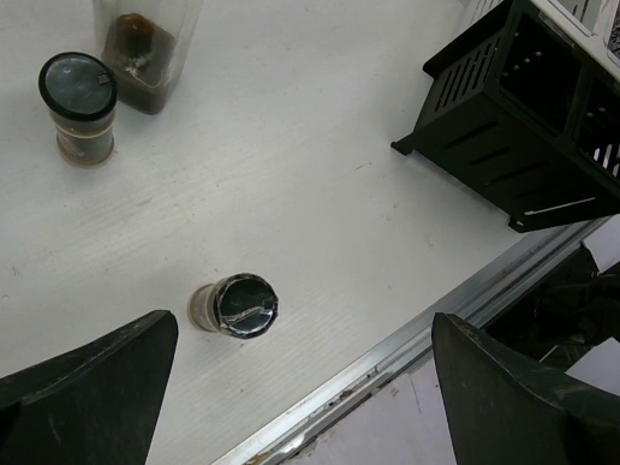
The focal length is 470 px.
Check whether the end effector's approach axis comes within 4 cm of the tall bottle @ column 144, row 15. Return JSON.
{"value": false}

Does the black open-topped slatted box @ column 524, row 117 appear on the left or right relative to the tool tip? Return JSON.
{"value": "right"}

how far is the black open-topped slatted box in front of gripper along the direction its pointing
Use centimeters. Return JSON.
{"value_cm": 24.8}

